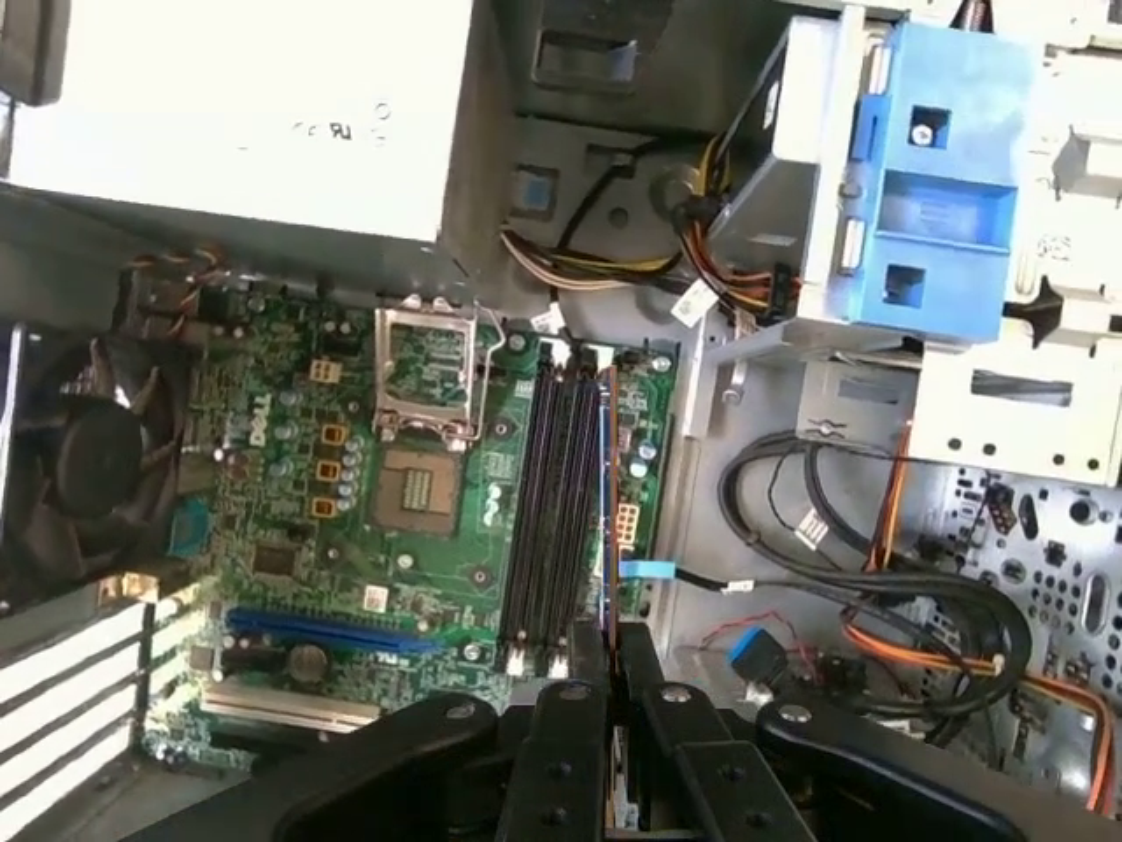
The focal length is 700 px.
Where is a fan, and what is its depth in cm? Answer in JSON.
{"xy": [99, 402], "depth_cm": 24.4}
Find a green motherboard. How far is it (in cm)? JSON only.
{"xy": [333, 516], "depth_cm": 35.0}
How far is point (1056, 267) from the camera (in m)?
0.198
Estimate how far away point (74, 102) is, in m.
0.200
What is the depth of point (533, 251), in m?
0.332
